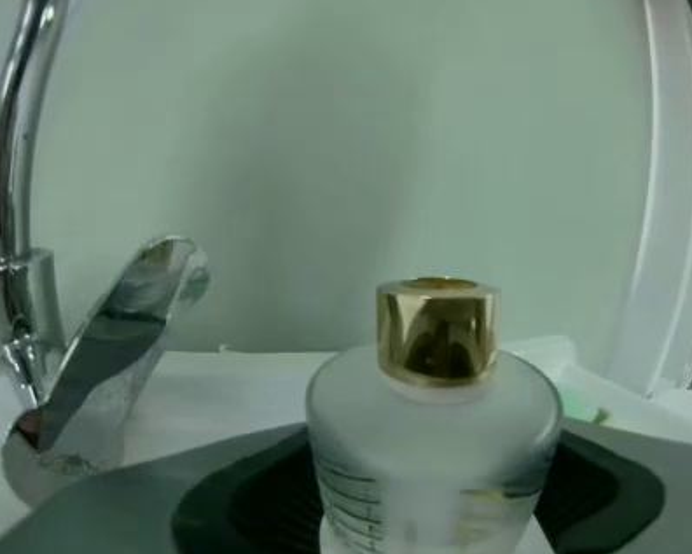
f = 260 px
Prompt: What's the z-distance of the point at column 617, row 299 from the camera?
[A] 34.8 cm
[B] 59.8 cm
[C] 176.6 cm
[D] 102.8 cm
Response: [B]

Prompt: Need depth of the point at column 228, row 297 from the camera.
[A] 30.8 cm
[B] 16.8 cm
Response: [A]

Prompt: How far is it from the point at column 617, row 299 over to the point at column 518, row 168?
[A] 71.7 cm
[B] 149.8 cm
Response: [A]

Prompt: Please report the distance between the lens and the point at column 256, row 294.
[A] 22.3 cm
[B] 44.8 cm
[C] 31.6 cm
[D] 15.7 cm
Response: [C]

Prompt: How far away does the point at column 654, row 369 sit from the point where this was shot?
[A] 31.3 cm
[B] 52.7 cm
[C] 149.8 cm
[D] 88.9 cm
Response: [B]

